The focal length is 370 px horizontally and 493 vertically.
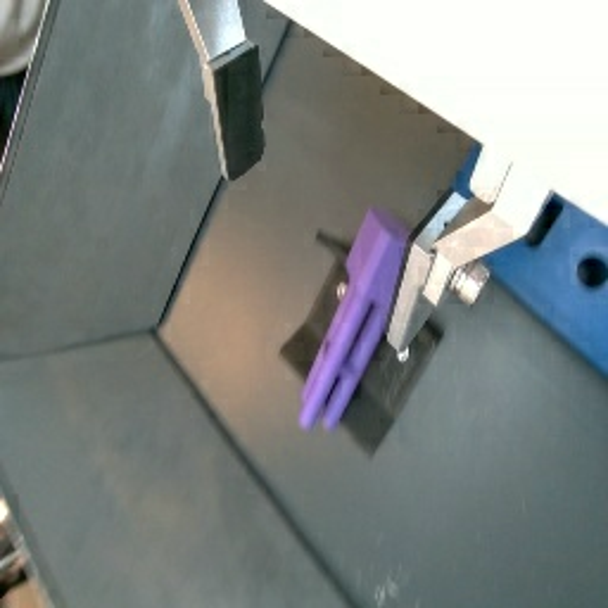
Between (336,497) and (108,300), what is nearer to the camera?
(336,497)

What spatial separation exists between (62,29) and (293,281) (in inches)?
12.06

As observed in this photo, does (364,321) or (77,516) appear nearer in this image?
(364,321)

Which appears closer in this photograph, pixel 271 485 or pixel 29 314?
pixel 271 485

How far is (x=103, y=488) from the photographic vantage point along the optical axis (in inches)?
16.24

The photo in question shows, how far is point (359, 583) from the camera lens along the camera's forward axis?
381 mm

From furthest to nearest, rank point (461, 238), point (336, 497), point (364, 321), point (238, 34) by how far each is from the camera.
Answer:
1. point (336, 497)
2. point (364, 321)
3. point (238, 34)
4. point (461, 238)

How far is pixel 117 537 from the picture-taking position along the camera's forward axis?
0.39 meters

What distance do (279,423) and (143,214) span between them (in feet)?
0.81

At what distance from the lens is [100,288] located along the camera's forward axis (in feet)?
1.53

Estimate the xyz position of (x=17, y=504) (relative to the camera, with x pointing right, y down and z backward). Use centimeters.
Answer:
(-30.4, 16.4, -40.0)

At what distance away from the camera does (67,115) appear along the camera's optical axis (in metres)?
0.40

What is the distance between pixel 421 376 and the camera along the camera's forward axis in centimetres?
35.5

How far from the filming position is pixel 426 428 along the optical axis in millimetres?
353

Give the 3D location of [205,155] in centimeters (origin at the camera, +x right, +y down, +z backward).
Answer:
(-10.9, -13.2, -43.8)

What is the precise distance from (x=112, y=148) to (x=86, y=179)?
1.64 inches

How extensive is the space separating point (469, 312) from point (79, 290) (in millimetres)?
449

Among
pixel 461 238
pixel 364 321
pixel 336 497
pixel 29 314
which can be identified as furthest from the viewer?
pixel 29 314

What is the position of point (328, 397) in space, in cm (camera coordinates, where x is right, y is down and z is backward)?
(3.0, 6.6, -34.7)

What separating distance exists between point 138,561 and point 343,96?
0.42 metres

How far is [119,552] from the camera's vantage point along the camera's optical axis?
38.5 centimetres

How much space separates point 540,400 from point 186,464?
0.36 m

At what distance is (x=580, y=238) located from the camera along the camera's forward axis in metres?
0.26
